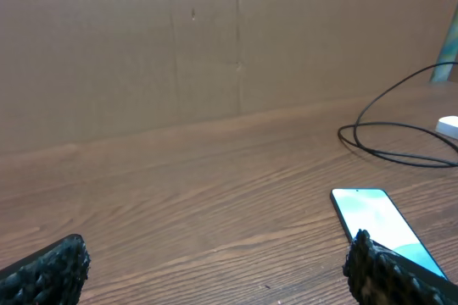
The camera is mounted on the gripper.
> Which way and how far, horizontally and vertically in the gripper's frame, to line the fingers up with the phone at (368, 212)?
right 7.3 in, down 5.8 in
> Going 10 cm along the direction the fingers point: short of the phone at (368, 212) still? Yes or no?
yes
